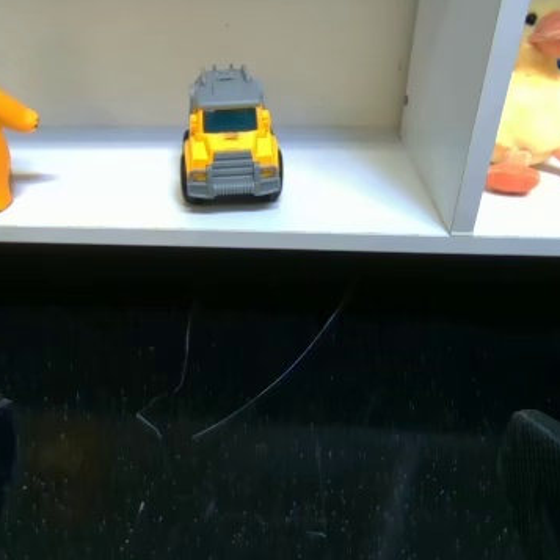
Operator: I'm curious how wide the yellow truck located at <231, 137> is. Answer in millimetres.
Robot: 53
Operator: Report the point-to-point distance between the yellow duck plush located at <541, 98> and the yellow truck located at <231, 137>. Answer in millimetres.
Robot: 203
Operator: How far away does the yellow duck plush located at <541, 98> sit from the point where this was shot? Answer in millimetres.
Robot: 323
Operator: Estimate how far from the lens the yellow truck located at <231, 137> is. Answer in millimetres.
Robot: 301
